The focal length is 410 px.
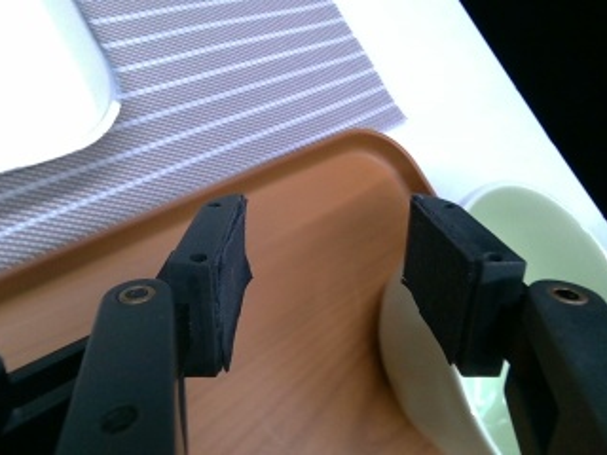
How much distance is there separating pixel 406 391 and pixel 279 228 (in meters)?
0.086

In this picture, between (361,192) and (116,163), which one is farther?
(361,192)

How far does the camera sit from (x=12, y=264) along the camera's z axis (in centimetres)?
13.9

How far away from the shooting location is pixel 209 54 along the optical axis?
202 millimetres

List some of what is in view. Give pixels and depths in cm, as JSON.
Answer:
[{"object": "bowl", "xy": [526, 228], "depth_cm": 19.4}]

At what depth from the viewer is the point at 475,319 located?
3.15 inches

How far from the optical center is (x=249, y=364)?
0.527ft

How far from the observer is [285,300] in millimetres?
177

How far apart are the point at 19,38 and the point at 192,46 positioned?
0.071 metres

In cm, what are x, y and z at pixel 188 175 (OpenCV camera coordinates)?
(-5.0, -2.3, 17.9)

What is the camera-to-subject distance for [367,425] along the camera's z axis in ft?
0.576

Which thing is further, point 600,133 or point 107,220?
point 600,133

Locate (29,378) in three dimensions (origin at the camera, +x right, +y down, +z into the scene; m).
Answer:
(-0.044, 0.024, 0.065)

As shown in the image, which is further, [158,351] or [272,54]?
[272,54]

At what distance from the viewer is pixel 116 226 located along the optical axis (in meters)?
0.144

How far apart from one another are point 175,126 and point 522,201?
0.158 m

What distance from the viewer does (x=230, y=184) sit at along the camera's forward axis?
0.567 ft
